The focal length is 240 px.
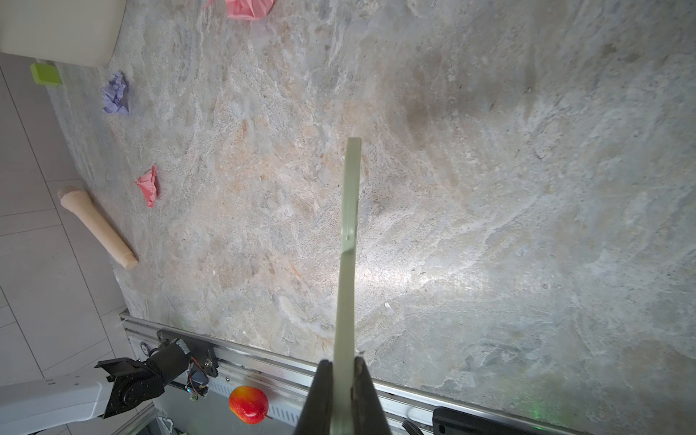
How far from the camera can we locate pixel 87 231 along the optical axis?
25.24 inches

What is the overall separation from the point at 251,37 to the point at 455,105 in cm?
23.1

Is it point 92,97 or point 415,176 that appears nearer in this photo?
point 415,176

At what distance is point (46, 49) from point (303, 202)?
0.415 meters

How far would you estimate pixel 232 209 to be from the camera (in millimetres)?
358

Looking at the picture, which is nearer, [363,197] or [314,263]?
[363,197]

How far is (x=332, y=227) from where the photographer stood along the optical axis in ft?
0.935

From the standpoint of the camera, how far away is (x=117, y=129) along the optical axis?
44.7 centimetres

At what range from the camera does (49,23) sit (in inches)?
12.35

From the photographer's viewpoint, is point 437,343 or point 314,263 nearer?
point 437,343

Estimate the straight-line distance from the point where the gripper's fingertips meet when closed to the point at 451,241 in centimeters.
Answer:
17.9

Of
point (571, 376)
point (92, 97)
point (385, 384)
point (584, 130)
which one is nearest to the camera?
point (584, 130)

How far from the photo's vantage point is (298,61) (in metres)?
0.252

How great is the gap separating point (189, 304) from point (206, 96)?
0.365 metres

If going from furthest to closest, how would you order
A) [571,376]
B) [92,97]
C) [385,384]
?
[92,97] > [385,384] > [571,376]

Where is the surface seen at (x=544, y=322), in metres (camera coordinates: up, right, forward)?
(-0.070, 0.180, 0.209)

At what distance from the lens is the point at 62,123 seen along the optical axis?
1.788 ft

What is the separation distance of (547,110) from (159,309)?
72.1 centimetres

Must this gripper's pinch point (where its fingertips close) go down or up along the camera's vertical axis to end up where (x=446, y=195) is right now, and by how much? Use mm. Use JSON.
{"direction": "up", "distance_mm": 84}

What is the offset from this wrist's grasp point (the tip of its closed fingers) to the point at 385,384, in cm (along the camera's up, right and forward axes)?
(-12.5, 6.5, 21.3)

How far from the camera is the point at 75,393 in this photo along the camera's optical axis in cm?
36.0

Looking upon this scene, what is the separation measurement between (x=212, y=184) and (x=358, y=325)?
283 mm

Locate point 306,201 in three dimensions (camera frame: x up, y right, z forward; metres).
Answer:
(0.037, -0.036, 0.294)

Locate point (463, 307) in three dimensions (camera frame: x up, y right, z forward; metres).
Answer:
(-0.066, 0.125, 0.239)

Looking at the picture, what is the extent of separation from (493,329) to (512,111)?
0.178 metres

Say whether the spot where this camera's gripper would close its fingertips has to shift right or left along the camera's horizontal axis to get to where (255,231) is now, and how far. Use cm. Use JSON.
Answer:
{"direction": "left", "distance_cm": 11.3}

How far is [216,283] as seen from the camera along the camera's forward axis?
42.7cm
